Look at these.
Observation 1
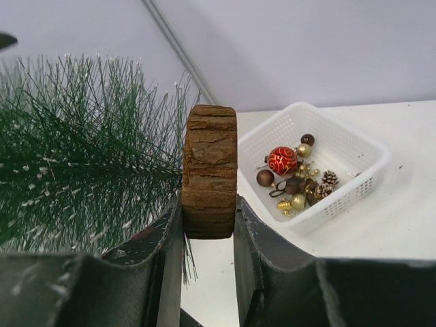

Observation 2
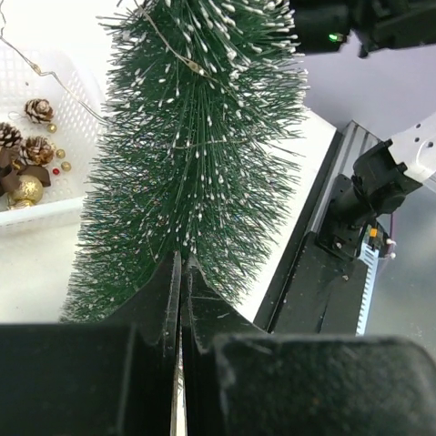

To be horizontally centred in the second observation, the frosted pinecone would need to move right.
